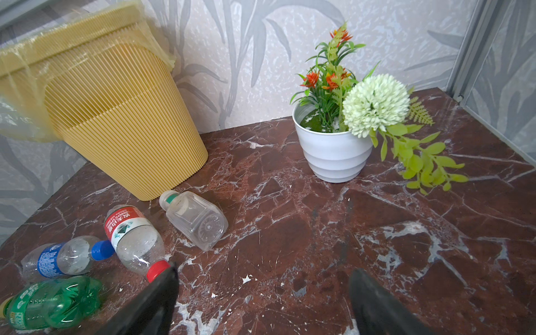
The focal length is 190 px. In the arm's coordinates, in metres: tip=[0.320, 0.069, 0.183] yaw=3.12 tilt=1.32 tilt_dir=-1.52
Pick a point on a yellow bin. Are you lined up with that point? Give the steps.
Yellow bin: pixel (86, 80)
Where the gripper would land if it went straight down: below the image
Offset right in the image ~ -0.244 m
Offset up in the image ~ 0.255 m
Image right, in the arm's axes = (cos(yaw), sin(yaw)) = (cos(3.12), sin(3.12)) = (-1.000, 0.022)
Image up, in the arm's axes = (-sin(yaw), cos(yaw)) = (-0.022, -1.000)
Move = offset right * image right + offset up * image up = -0.244 * (-1.000, 0.022) + 0.255 * (-0.022, -1.000) = (0.238, -0.260) m
Target = tip + move = (0.320, 0.069) + (0.238, -0.260) = (0.558, -0.191) m
Distance to move = sqrt(0.238**2 + (-0.260)**2) = 0.352 m
Lined up (within 0.02 m)? 0.352 >= 0.02, so no
